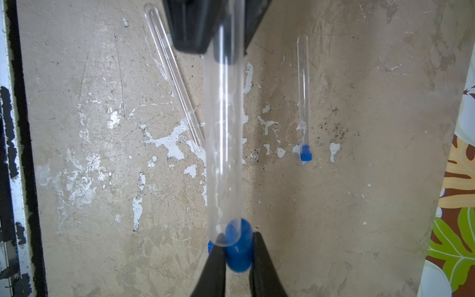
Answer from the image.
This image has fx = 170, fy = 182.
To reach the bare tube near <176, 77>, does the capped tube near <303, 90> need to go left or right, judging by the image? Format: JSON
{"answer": "left"}
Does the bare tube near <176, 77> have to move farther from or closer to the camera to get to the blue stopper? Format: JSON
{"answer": "closer"}
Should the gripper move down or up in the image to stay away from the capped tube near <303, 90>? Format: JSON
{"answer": "down"}
